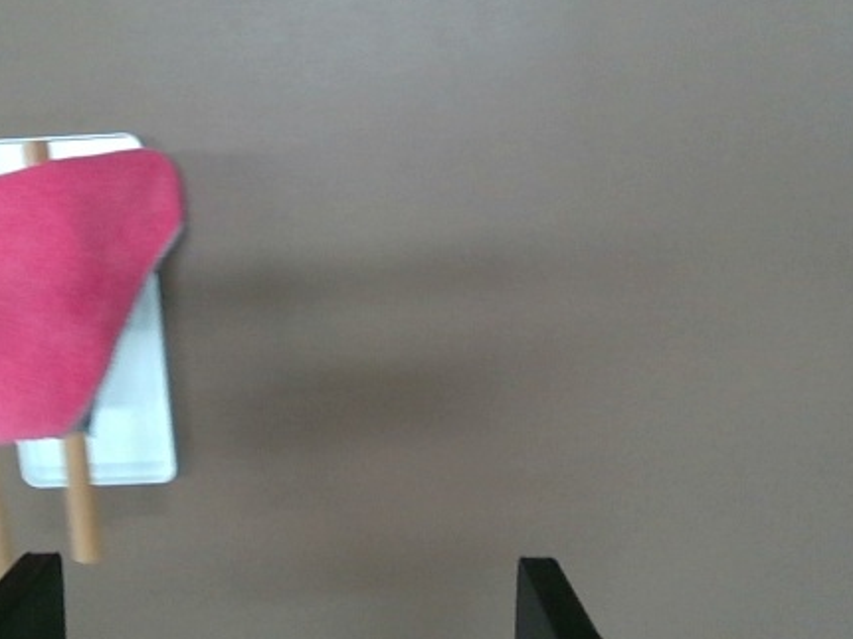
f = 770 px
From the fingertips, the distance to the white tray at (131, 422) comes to 38.5 centimeters.
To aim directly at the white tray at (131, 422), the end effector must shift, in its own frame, down.
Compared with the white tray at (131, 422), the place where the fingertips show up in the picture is lower.
